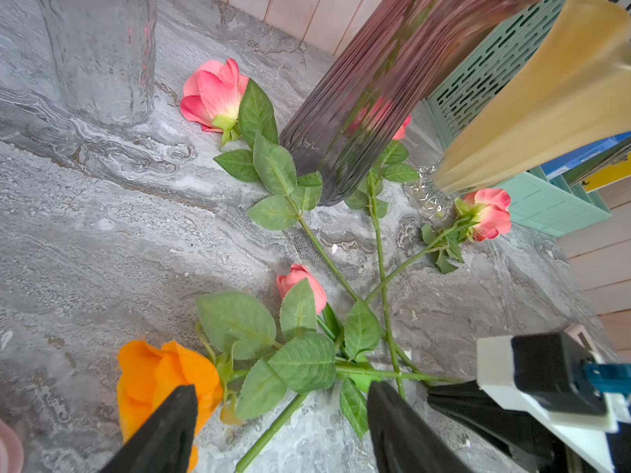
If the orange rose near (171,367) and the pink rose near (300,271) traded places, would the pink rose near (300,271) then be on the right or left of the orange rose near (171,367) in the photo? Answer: Left.
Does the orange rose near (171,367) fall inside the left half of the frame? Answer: Yes.
